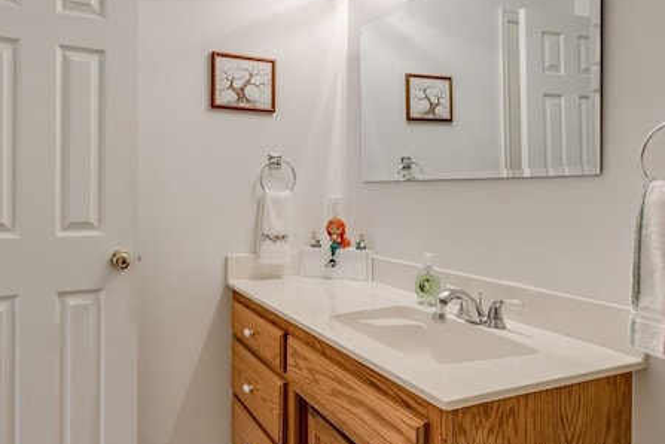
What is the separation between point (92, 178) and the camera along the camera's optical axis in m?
1.59

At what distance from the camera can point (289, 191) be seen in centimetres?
214

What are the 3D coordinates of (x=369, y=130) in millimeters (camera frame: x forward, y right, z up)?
(2123, 153, 393)

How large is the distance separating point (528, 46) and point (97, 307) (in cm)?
158

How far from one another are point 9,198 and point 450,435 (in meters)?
1.39

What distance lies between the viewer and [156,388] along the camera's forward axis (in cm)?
196

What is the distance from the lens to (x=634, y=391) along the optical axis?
49.5 inches

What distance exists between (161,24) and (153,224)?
79 centimetres

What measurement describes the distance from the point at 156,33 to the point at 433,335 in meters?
1.50

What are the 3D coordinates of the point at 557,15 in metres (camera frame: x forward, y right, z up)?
(1.38, 0.61, 0.56)

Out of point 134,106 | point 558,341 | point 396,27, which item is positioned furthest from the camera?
point 396,27

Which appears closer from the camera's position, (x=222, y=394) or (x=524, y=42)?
(x=524, y=42)

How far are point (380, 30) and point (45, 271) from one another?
155 centimetres

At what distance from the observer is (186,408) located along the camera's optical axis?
2.02 meters

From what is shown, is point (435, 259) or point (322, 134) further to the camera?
point (322, 134)

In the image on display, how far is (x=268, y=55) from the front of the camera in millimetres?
2093

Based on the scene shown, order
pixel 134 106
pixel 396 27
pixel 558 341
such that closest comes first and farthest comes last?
pixel 558 341
pixel 134 106
pixel 396 27

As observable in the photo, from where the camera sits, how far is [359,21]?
2.19 metres

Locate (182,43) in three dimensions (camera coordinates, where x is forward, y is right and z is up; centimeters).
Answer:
(191, -61, 72)

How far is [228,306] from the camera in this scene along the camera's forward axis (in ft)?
6.81

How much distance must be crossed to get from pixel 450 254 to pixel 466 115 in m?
0.47

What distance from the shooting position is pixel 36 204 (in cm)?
149
